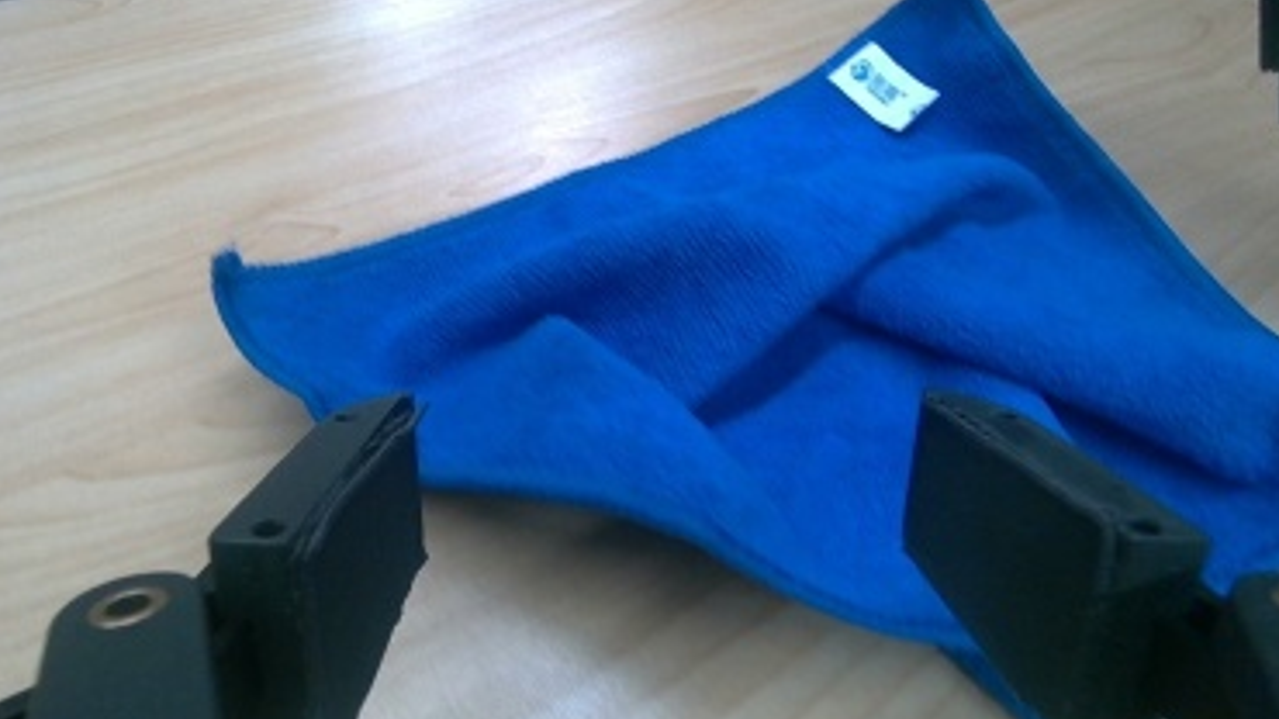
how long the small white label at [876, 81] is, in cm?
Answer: 3.5
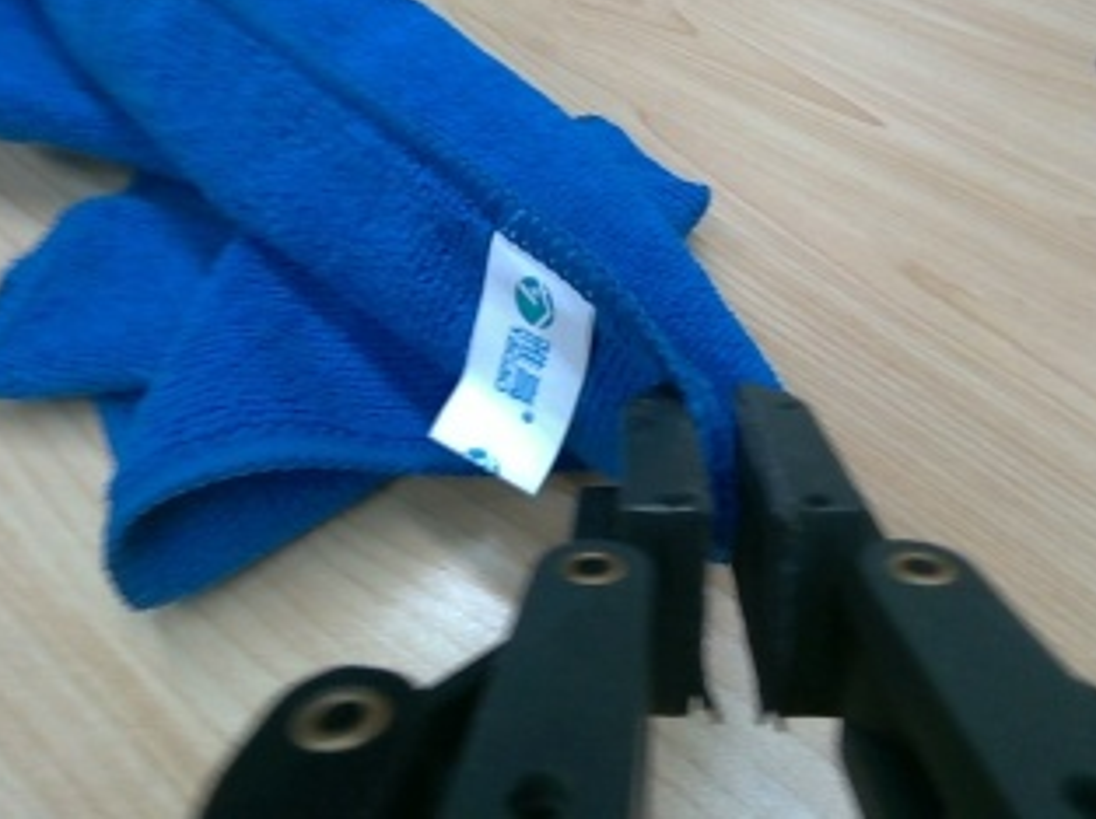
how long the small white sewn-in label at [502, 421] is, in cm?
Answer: 3.0
